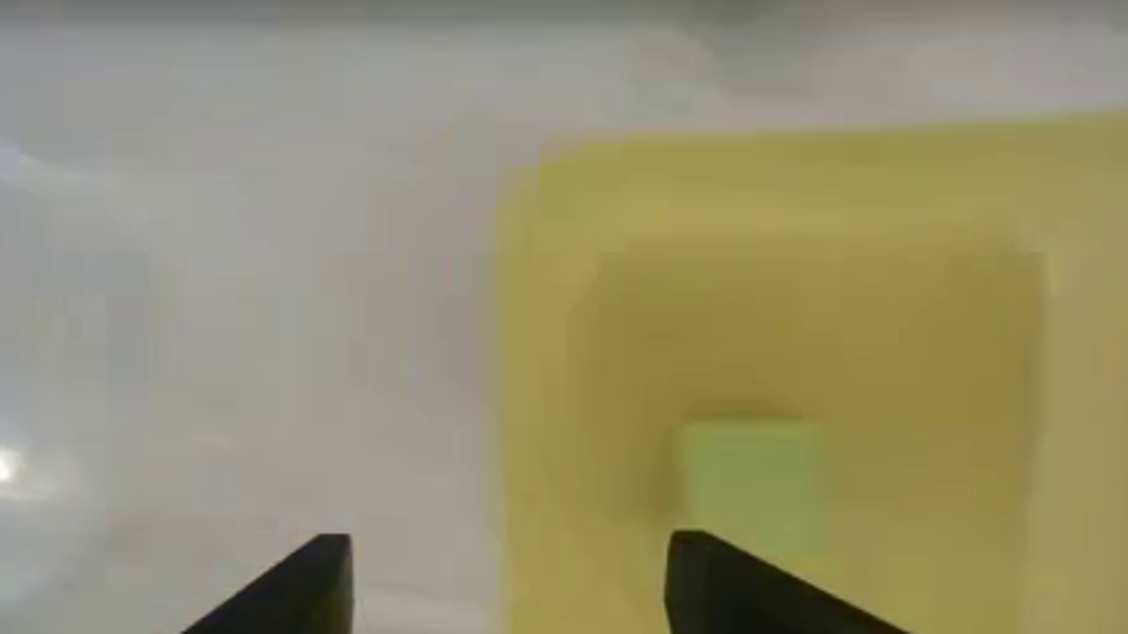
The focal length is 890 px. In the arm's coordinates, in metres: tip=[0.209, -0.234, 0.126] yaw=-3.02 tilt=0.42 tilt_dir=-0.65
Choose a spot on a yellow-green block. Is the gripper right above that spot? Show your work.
Yellow-green block: at (744, 459)
Where the gripper would land: (637, 469)
Gap right in the picture ≈ 0.027 m
Gap up in the picture ≈ 0.006 m
Picture right, in the arm's axes = (cos(yaw), sin(yaw)) = (cos(-3.02), sin(-3.02)) = (-0.993, -0.121)
Picture up, in the arm's axes = (-sin(yaw), cos(yaw)) = (0.121, -0.993)
Move = gap right × picture right + gap up × picture up = 0.027 × (-0.993, -0.121) + 0.006 × (0.121, -0.993) = (-0.026, -0.009) m
Goal = tip + move = (0.209, -0.234) + (-0.026, -0.009) = (0.183, -0.243) m
Length of the move = √((-0.026)² + (-0.009)²) = 0.028 m
Lined up (within 0.02 m)? 0.028 ≥ 0.02, so no
